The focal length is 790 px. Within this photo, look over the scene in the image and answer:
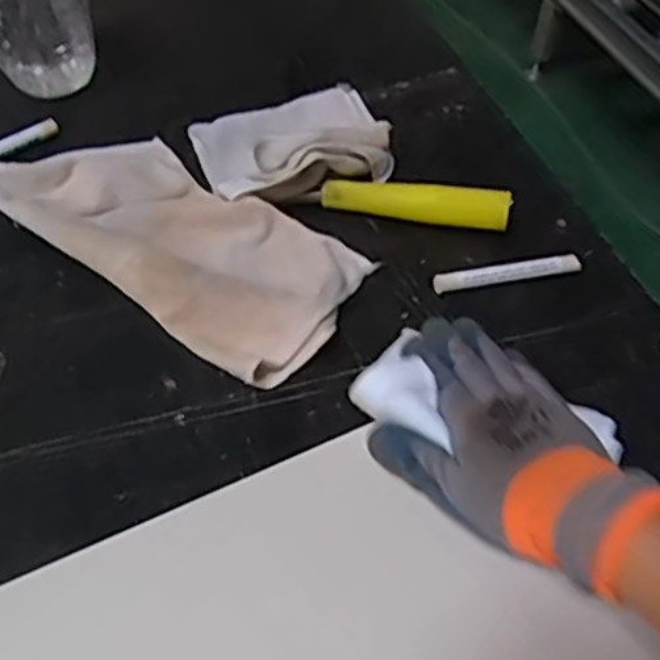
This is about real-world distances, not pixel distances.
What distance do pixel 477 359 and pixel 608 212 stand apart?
1498 millimetres

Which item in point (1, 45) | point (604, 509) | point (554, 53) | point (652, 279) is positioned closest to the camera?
point (604, 509)

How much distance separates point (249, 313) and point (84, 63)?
0.34m

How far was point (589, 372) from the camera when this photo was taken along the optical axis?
53.1 centimetres

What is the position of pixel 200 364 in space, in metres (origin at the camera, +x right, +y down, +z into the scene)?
(-0.085, 0.023, 0.513)

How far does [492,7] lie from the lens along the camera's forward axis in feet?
7.48

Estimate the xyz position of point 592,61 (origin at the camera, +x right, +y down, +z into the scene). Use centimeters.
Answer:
(68.1, -69.7, 210.3)

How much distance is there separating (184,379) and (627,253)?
1544 millimetres

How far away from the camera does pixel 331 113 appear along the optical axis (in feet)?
2.24

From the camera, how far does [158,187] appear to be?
61.5 cm

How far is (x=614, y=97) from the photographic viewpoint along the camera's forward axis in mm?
2117

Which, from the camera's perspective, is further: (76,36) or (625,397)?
(76,36)

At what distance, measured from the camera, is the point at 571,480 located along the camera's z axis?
0.39 meters

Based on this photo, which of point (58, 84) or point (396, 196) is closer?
point (396, 196)

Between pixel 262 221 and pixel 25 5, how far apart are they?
10.89 inches

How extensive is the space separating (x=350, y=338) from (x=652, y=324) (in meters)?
0.21

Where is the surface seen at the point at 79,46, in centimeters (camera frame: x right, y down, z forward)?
(-22.4, -25.3, 71.0)

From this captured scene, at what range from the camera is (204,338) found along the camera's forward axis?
1.711 feet

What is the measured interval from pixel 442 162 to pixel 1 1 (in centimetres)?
38.4

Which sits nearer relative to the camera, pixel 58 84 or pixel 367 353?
pixel 367 353

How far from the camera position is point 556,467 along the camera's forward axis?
39.2 centimetres

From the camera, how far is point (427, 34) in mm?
809

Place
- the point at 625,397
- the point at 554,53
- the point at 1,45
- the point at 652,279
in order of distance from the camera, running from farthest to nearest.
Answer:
the point at 554,53
the point at 652,279
the point at 1,45
the point at 625,397
